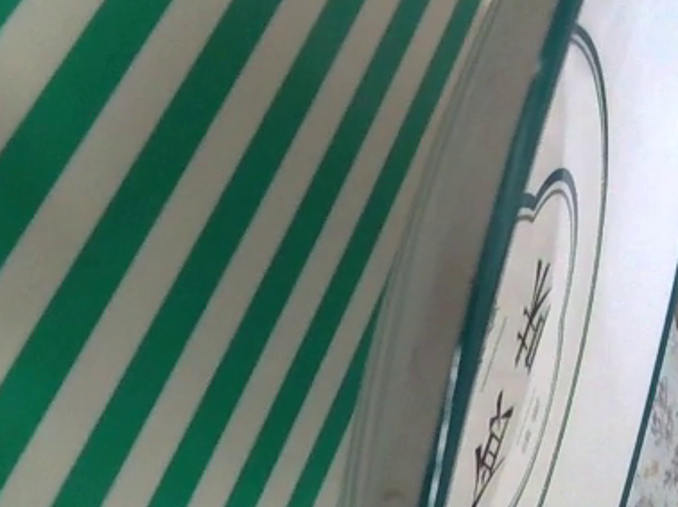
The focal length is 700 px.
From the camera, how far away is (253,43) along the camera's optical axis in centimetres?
14.4

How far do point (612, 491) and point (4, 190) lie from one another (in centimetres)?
18.3

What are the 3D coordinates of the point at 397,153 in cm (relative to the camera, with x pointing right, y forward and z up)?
(1.5, 18.3, 2.6)

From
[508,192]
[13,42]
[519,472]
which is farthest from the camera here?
[519,472]

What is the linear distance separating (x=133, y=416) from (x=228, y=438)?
25 millimetres

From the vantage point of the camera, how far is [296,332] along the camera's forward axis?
15.9 cm

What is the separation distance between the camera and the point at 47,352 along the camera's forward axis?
0.11 metres

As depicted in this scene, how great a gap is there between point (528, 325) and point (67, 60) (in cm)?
10.4

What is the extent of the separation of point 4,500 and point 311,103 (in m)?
0.10

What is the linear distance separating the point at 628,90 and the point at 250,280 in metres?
0.09

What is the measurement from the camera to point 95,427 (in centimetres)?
12.1

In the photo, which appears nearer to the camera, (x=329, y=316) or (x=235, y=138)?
(x=235, y=138)

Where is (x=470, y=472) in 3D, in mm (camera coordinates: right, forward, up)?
(27, 140, -45)

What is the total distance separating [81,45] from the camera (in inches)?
4.57

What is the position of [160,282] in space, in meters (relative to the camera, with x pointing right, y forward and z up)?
(-0.033, 0.130, -0.005)

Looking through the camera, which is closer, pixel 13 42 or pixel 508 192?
pixel 508 192

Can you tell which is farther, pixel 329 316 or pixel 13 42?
pixel 329 316

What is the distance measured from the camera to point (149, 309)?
129 millimetres

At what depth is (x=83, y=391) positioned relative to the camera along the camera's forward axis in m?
0.12

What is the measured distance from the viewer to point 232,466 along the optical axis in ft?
0.48

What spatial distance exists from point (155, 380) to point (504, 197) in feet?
0.31

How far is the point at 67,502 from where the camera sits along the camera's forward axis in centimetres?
11.8

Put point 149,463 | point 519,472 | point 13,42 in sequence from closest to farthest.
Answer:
point 13,42
point 149,463
point 519,472
